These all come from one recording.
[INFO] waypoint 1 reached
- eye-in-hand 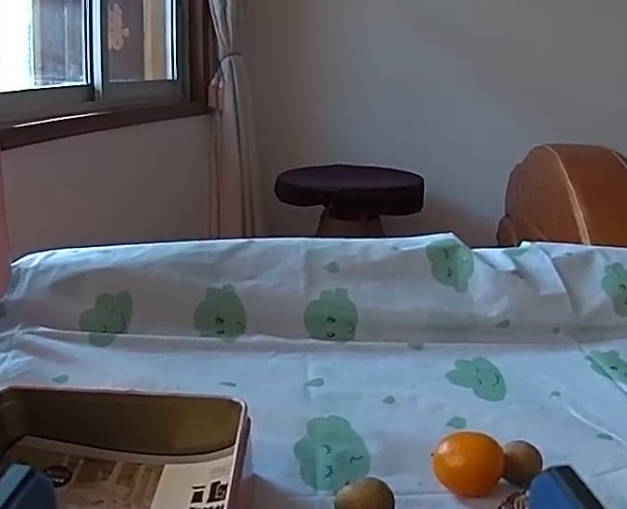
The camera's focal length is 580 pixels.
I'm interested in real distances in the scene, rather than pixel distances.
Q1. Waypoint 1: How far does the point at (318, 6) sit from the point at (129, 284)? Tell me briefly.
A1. Just about 2.34 m.

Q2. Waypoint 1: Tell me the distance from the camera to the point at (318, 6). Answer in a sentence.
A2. The point at (318, 6) sits about 2.49 m away.

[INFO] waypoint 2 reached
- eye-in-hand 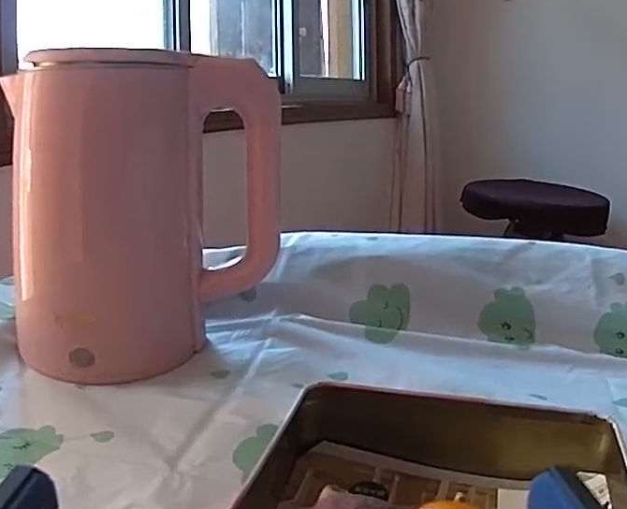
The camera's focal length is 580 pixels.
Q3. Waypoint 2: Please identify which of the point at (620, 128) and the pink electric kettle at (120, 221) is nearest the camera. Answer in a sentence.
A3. It looks like the pink electric kettle at (120, 221) is nearer.

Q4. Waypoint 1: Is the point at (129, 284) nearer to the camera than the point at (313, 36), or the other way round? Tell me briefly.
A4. Should be the point at (129, 284).

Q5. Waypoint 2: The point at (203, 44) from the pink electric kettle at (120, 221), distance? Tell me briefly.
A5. Estimated: 1.36 m.

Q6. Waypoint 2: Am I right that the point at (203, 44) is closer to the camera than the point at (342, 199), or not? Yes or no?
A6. yes

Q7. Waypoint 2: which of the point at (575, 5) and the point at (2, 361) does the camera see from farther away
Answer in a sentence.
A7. It's the point at (575, 5).

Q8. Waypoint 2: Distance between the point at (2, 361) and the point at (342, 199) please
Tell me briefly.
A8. About 1.81 m, straight-line.

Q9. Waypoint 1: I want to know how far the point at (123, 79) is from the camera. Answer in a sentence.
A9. The point at (123, 79) sits about 2.01 m away.

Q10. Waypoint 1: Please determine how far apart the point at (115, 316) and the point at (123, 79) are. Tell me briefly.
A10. Straight line: 1.80 m.

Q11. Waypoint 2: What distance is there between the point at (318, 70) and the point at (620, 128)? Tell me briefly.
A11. Best guess: 1.33 m.

